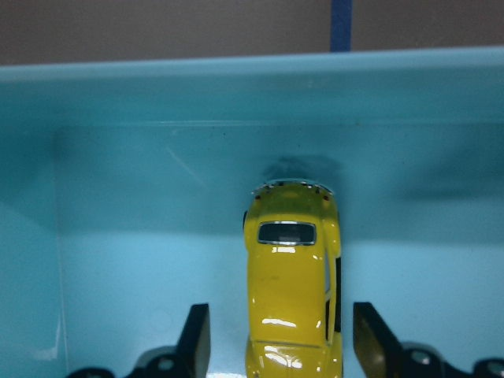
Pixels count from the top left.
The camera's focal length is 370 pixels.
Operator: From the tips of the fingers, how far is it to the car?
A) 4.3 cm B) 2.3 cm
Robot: A) 4.3 cm
